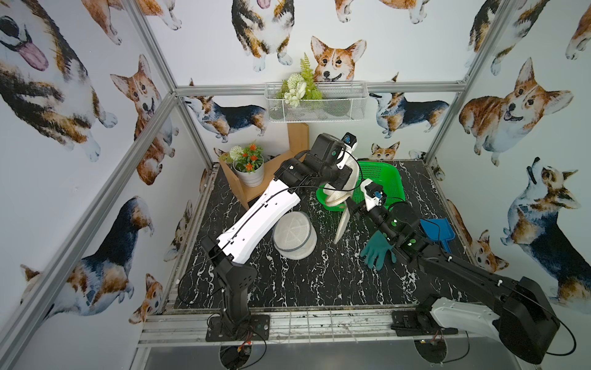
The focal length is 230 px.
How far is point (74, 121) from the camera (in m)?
0.54
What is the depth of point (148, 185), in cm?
79.0
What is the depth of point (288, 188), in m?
0.47
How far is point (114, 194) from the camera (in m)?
0.61
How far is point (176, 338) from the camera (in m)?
0.74
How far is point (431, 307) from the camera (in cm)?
65.1
